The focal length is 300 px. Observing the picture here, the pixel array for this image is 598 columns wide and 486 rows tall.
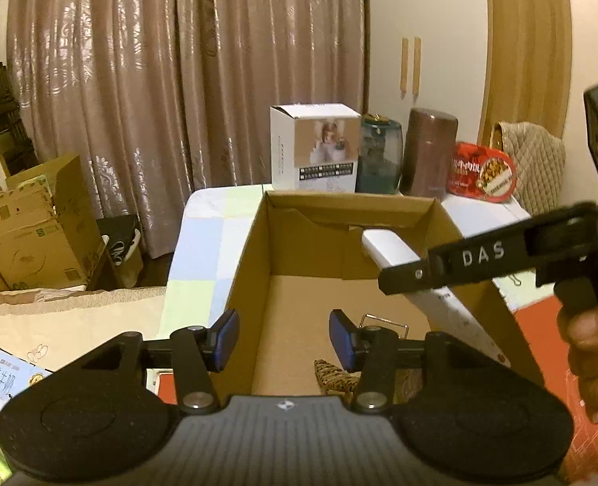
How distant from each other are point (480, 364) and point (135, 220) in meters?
1.629

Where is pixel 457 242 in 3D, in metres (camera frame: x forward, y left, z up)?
(0.116, -0.069, 0.000)

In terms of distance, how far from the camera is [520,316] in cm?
33.4

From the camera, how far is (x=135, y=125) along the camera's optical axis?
1187 mm

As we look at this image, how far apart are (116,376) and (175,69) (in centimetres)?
139.2

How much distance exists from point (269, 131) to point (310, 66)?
376 mm

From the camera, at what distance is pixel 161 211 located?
4.879ft

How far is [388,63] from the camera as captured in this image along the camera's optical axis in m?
1.046

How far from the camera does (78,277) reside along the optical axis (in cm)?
79.0

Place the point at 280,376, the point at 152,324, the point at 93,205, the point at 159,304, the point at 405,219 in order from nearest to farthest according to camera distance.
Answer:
1. the point at 280,376
2. the point at 405,219
3. the point at 152,324
4. the point at 159,304
5. the point at 93,205

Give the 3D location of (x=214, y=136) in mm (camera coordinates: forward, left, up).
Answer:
(1294, 396, 504)

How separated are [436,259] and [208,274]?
13.71 inches

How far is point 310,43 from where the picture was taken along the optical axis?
3.706ft

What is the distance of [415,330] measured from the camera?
329mm

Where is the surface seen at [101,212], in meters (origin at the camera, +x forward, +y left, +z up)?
(1.395, 1.113, 0.175)

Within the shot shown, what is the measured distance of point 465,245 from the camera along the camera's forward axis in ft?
0.367

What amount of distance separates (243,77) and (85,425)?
4.768ft

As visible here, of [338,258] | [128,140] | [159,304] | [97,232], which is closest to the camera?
[338,258]

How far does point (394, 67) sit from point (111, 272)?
1.470 meters

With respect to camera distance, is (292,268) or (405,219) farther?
(292,268)

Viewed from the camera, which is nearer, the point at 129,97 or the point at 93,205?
the point at 129,97

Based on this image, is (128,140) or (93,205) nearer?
(128,140)

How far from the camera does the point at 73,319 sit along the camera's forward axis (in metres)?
0.628
